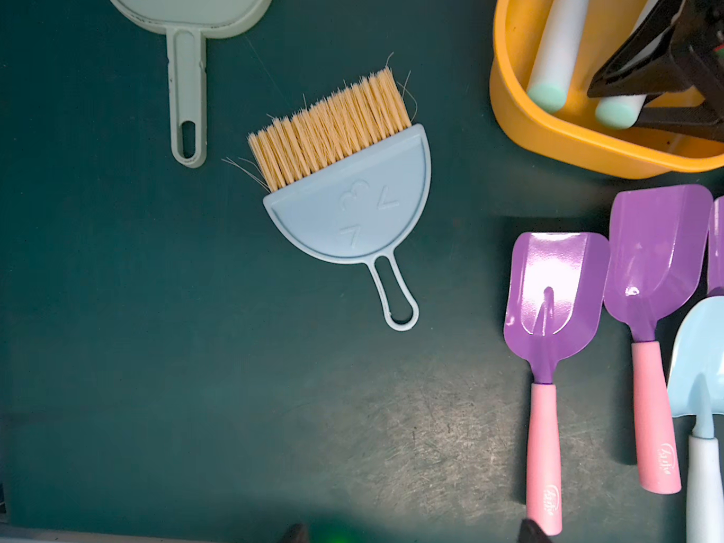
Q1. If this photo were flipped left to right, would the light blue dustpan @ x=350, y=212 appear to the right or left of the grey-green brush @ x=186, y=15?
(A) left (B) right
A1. A

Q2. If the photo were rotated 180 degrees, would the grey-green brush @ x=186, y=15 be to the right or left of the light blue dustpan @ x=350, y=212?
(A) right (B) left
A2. A

